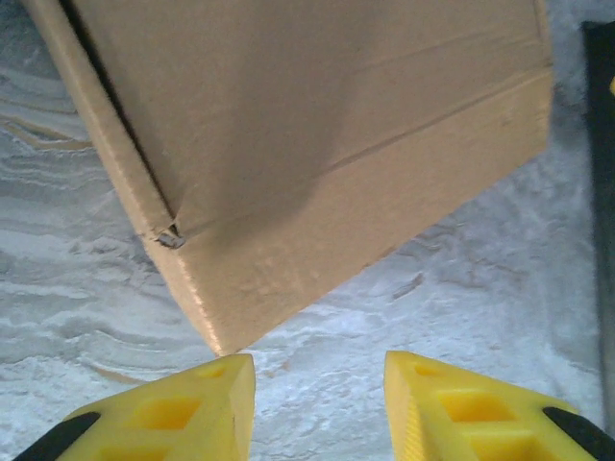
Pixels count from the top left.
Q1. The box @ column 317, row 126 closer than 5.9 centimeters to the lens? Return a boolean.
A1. False

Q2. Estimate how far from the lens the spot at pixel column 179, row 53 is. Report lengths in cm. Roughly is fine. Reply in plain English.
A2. From the lens, the spot at pixel column 179, row 53 is about 9 centimeters away.

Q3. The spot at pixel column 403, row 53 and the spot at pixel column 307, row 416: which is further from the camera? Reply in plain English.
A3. As for the spot at pixel column 403, row 53 and the spot at pixel column 307, row 416, the farther away is the spot at pixel column 307, row 416.

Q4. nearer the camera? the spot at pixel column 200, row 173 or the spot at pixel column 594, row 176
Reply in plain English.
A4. Between the spot at pixel column 200, row 173 and the spot at pixel column 594, row 176, the lens is nearest to the spot at pixel column 200, row 173.

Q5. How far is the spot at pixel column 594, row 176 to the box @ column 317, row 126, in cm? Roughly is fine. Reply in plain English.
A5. The distance of the spot at pixel column 594, row 176 from the box @ column 317, row 126 is about 29 centimeters.

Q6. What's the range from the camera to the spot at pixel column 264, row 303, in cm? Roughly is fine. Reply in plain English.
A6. The distance between the lens and the spot at pixel column 264, row 303 is 11 centimeters.

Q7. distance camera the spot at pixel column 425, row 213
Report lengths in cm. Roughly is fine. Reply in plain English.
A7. Seen from the camera, the spot at pixel column 425, row 213 lies at a depth of 15 centimeters.

